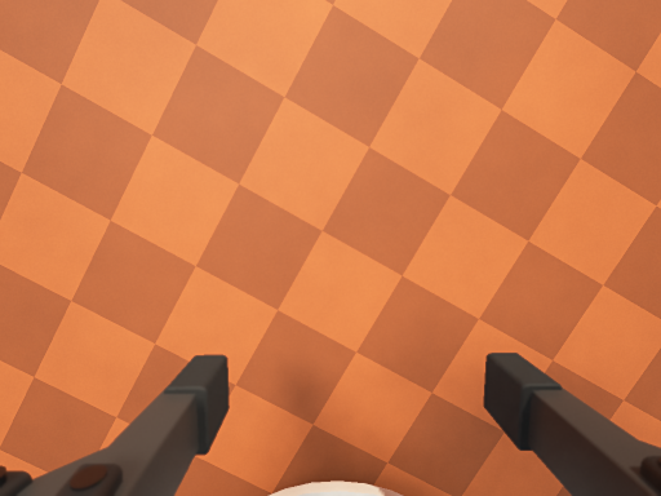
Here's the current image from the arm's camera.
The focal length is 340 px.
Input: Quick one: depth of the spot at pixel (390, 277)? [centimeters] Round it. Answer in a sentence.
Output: The spot at pixel (390, 277) appears at a camera distance of 14 cm.
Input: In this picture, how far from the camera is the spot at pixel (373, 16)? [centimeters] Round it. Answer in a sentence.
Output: In this image, the depth of the spot at pixel (373, 16) is roughly 13 cm.
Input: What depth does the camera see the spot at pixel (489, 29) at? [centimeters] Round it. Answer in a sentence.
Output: The camera is separated from the spot at pixel (489, 29) by 13 cm.
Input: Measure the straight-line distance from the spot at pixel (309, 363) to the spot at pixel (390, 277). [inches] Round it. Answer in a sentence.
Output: Between the spot at pixel (309, 363) and the spot at pixel (390, 277), the distance is 2 in.
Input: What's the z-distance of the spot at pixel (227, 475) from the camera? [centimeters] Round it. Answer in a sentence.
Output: The depth of the spot at pixel (227, 475) is 16 cm.
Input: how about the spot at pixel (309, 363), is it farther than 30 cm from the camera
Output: No
